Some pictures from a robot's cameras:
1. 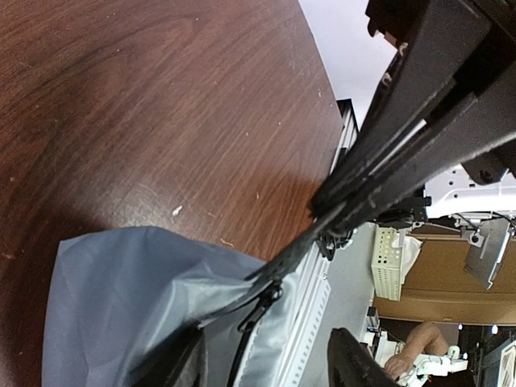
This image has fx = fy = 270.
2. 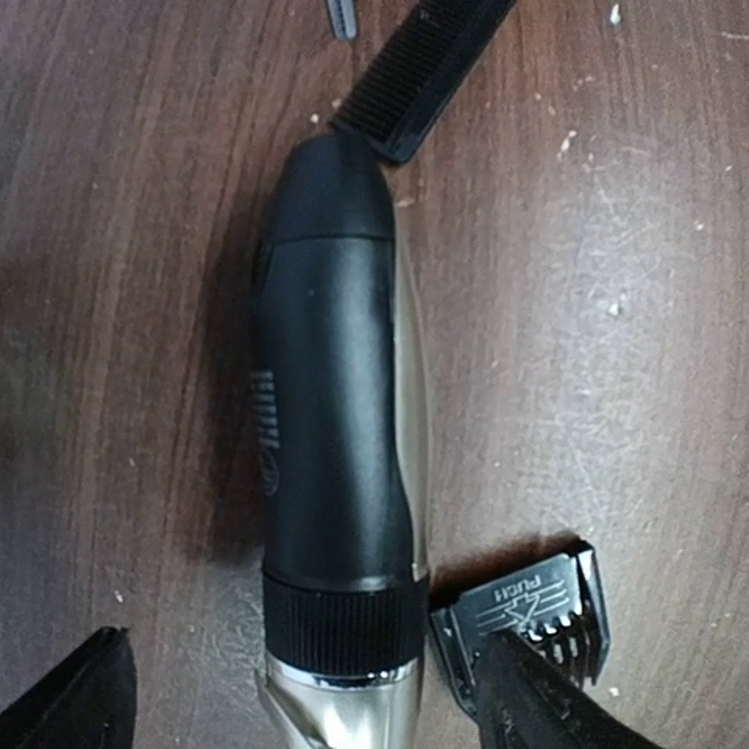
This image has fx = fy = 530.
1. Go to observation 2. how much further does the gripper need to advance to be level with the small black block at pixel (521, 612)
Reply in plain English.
The small black block at pixel (521, 612) lies ahead of the gripper tips, along the gripper axis, by 2.6 centimetres.
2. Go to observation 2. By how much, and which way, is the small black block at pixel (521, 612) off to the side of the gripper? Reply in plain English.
Taken left-right from the claw, the small black block at pixel (521, 612) is located 5.8 centimetres right.
